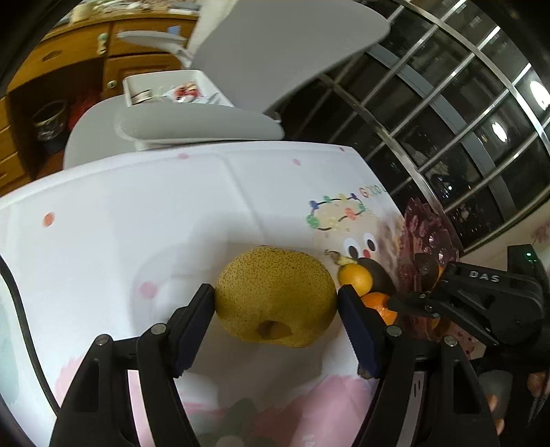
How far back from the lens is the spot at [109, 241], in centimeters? 12.4 cm
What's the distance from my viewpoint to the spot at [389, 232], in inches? 12.3 in
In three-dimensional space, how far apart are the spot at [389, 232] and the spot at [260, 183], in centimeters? 22.9 cm
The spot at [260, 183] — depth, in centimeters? 22.4 cm
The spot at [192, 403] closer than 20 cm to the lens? Yes
